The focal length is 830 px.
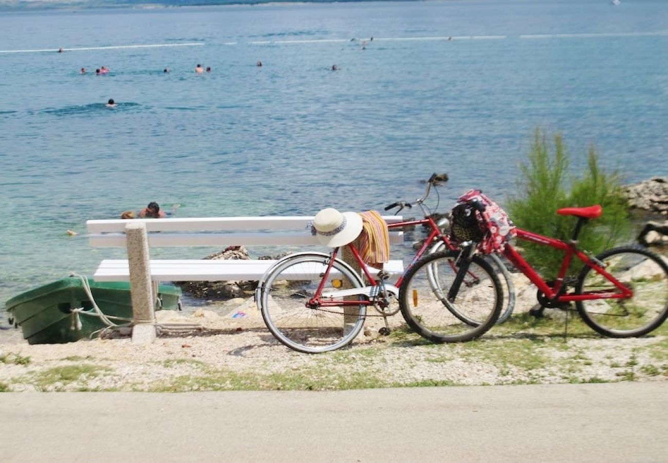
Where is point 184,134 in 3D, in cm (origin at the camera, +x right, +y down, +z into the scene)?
(-623, -404, 3456)

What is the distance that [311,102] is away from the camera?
145ft

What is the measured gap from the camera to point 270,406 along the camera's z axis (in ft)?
16.1

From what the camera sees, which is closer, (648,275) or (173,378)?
(173,378)

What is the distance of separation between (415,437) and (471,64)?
59.1m

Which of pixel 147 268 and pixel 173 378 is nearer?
pixel 173 378

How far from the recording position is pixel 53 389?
17.4ft

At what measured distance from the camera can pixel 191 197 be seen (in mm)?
22000

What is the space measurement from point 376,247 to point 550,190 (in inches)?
109

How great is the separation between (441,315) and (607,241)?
9.98 feet

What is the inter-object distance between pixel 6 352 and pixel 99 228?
4.51 feet

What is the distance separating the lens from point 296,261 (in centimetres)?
619

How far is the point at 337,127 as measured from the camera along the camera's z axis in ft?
115

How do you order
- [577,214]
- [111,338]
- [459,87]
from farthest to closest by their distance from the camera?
[459,87] > [111,338] > [577,214]

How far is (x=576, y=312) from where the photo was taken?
631 cm

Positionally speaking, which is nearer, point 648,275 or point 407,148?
point 648,275

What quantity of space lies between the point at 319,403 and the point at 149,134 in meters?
31.3

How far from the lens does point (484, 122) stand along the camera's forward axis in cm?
3547

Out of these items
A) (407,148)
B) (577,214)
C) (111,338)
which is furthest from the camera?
(407,148)

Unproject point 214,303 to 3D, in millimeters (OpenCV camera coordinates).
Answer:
(-1770, 1058, 12227)

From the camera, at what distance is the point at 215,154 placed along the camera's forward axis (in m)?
29.5

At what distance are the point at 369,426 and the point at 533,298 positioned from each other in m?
4.01

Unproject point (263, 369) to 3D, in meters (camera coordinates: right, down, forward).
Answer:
(-0.48, 0.94, 5.66)
